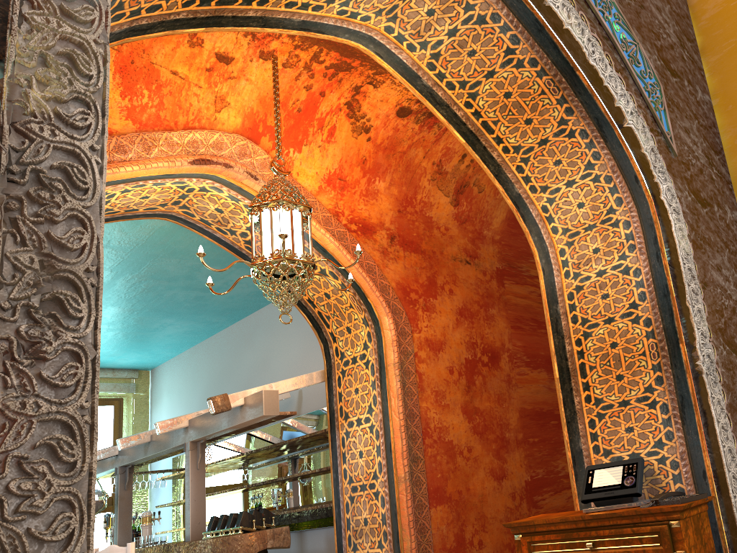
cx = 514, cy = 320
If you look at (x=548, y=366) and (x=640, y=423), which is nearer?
(x=640, y=423)

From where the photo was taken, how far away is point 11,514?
1.25 meters

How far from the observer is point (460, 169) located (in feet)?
24.3

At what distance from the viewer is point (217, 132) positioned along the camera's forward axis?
17.5 ft

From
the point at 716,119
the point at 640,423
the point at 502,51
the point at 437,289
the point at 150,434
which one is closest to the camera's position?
the point at 502,51

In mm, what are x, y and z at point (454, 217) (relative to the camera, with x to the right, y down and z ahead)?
(-793, -1288, 7645)

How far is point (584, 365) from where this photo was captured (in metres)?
4.84

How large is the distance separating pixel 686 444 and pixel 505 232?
4.84 metres

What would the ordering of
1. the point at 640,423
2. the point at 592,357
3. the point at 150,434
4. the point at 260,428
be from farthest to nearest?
the point at 260,428 → the point at 150,434 → the point at 592,357 → the point at 640,423

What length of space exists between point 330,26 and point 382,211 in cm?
301

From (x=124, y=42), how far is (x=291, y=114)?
113 inches

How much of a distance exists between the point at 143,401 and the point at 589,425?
10.3m

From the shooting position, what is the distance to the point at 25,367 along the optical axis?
134cm

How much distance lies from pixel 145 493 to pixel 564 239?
403 inches

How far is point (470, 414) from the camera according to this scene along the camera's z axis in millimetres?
7102

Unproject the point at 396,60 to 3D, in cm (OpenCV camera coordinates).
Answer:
(-88, -184, 434)

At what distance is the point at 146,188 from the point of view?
5290 mm

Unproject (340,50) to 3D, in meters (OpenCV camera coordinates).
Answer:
(-1.60, -2.39, 5.43)

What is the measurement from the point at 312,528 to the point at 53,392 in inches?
279

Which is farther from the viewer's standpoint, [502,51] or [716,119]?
[716,119]

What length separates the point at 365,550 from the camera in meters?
6.30

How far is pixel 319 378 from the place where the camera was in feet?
23.4

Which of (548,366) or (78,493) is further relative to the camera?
(548,366)
